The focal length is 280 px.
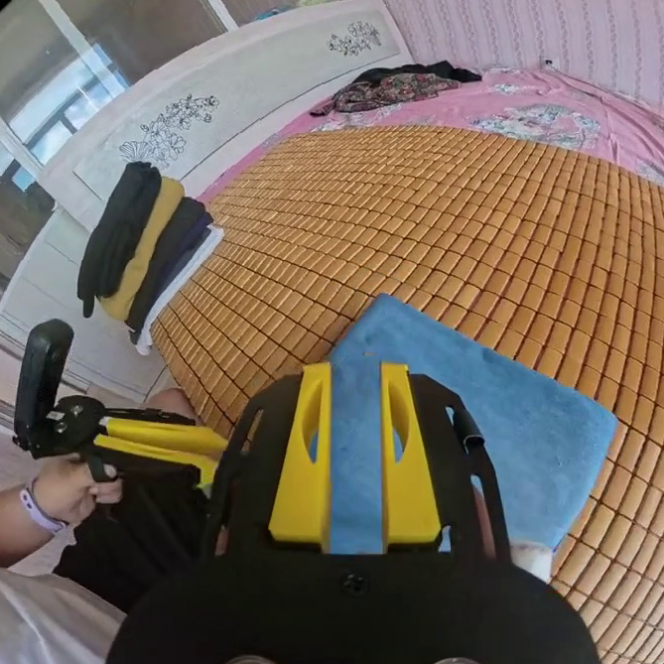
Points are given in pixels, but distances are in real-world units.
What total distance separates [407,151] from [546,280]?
43.9cm

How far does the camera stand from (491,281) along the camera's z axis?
0.960 feet

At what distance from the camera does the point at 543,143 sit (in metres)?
0.41

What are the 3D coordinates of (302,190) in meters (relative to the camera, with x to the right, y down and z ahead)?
(-0.072, -0.325, 0.600)

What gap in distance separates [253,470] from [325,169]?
69.9cm

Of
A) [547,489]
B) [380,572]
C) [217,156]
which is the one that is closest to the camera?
[380,572]

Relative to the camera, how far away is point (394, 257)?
1.217 feet

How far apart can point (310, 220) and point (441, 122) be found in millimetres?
472

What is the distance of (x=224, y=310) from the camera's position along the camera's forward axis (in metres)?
0.47

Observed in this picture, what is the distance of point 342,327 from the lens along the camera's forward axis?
34.4cm

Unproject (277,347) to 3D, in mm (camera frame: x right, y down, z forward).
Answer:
(-73, 20, 369)

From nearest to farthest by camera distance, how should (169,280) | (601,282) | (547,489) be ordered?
1. (547,489)
2. (601,282)
3. (169,280)

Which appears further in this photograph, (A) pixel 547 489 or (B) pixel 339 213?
(B) pixel 339 213

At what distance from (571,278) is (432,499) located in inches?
13.35

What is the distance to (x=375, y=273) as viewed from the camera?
36.6 cm

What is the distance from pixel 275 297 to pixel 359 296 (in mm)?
141

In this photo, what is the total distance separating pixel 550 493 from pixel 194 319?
0.57 metres

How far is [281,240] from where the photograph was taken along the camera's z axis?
1.645 ft

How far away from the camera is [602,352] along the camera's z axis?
0.639ft

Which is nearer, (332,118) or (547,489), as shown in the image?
(547,489)

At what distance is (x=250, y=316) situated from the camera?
0.42 metres

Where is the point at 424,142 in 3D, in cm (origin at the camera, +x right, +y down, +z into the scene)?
(19.6, -43.7, 53.7)

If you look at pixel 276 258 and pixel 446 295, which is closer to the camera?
pixel 446 295
